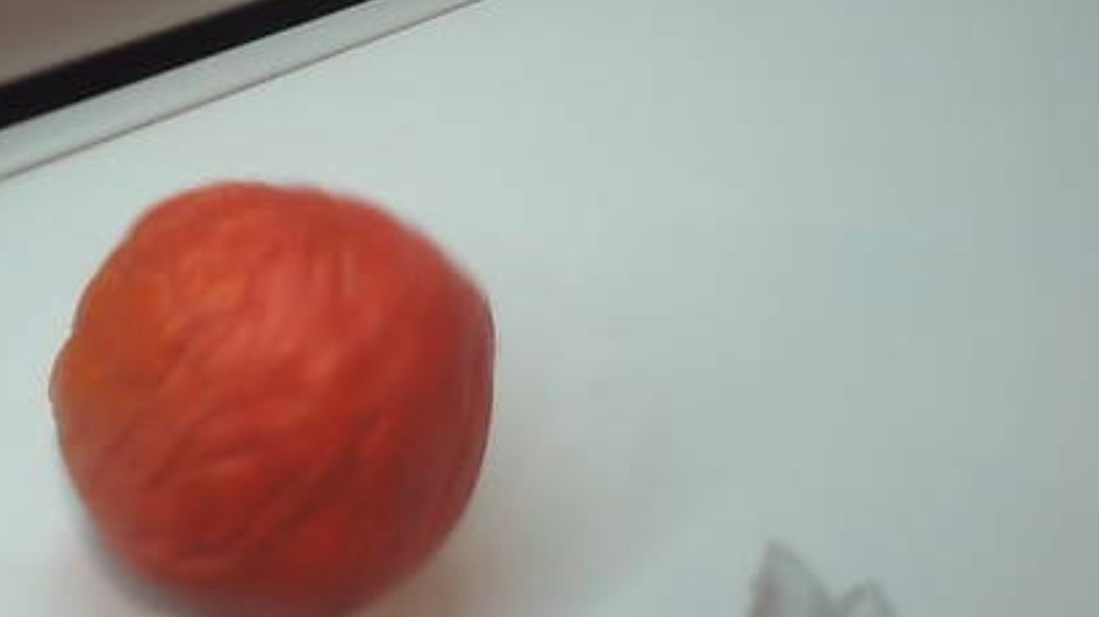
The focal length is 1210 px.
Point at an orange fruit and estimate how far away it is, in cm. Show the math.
Pixel: (274, 368)
Edges: (191, 603), (354, 203)
Size in the image = sqrt((354 - 191)**2 + (603 - 203)**2) = 432 px
Physical size ~ 6.7 cm
Depth = focal length * physical size / size in the image = 1210 * 6.7 / 432 = 18.8 cm
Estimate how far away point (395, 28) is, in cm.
34.0
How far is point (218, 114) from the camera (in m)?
0.305
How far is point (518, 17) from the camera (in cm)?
35.5
